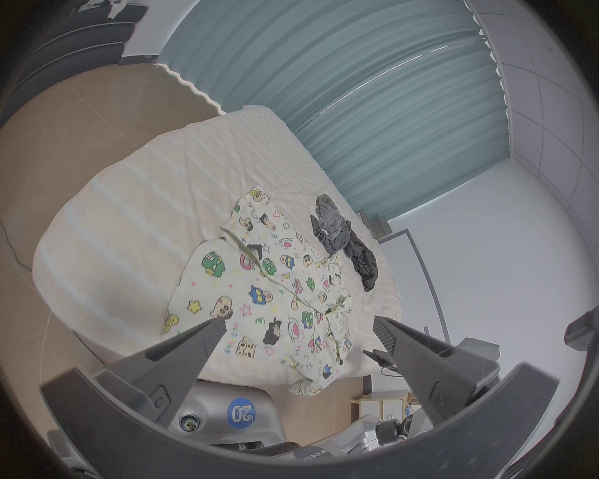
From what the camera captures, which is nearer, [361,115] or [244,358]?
[244,358]

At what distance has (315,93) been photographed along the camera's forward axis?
1.107m

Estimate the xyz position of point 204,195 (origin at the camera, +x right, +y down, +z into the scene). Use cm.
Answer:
(-22.1, -10.4, 33.8)

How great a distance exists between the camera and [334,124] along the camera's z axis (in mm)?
1302

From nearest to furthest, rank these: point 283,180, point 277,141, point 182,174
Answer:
point 182,174, point 283,180, point 277,141

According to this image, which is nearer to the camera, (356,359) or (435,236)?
(356,359)

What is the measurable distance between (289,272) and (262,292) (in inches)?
5.29

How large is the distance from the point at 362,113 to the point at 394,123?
0.333 metres

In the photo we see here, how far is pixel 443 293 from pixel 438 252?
478mm

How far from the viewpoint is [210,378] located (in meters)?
0.223

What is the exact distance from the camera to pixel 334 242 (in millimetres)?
726

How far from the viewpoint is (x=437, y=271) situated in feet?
4.452

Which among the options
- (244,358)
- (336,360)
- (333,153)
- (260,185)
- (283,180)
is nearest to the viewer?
(244,358)

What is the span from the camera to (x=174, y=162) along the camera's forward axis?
29.5 centimetres

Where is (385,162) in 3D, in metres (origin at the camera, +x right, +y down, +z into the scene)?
(0.938, -0.838, 1.524)

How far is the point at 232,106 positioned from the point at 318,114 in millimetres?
819

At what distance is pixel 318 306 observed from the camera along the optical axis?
488 millimetres

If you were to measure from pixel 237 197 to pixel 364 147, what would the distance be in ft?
5.090

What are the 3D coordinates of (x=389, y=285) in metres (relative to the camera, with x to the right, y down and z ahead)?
(0.819, 0.421, 1.318)

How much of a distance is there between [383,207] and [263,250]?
2.093m

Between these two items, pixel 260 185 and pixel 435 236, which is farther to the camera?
pixel 435 236

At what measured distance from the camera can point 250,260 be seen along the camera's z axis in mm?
364

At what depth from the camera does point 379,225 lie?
7.055ft
